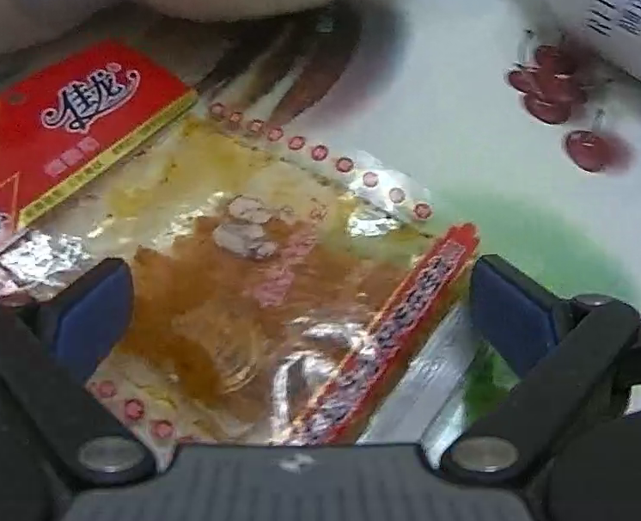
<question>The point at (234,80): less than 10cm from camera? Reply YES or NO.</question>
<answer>NO</answer>
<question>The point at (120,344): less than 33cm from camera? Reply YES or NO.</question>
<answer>YES</answer>
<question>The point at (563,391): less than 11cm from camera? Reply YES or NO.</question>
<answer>YES</answer>
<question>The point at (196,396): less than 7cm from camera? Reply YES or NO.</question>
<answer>NO</answer>
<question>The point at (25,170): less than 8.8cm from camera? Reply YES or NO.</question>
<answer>NO</answer>
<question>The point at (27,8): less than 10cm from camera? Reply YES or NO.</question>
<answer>NO</answer>
